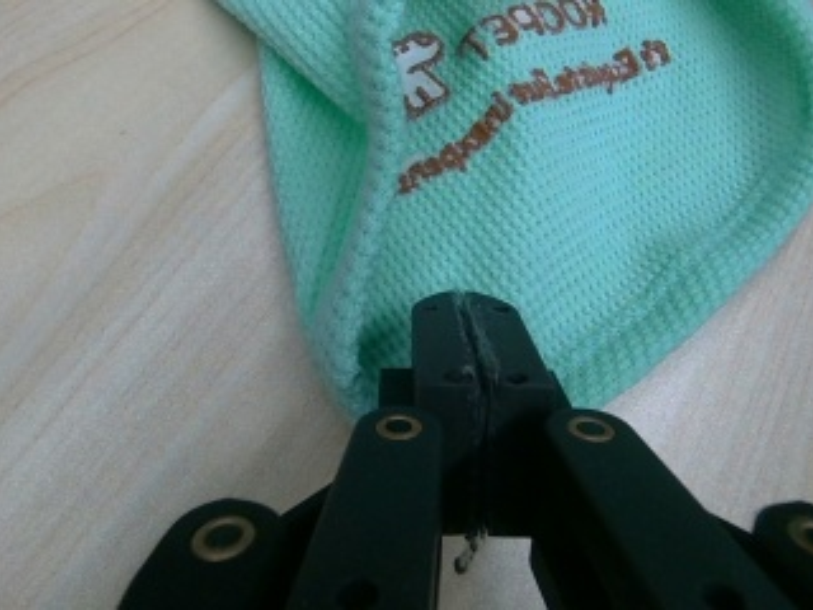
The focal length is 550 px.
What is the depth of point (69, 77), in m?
0.124
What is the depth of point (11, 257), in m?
0.110
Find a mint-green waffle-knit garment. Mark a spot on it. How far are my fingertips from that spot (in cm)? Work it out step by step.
Where the fingertips would meet: pixel (461, 336), depth: about 11.2 cm
Mint-green waffle-knit garment: pixel (560, 156), depth: about 10.8 cm
Ahead = object depth - fingertip depth = 10.8 - 11.2 = -0.4 cm
Right of the fingertips: about 1.9 cm
Down from the fingertips: about -3.6 cm
Total distance = sqrt(ahead^2 + right^2 + down^2) = sqrt((-0.4)^2 + 1.9^2 + (-3.6)^2) = 4.1 cm
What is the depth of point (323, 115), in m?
0.109
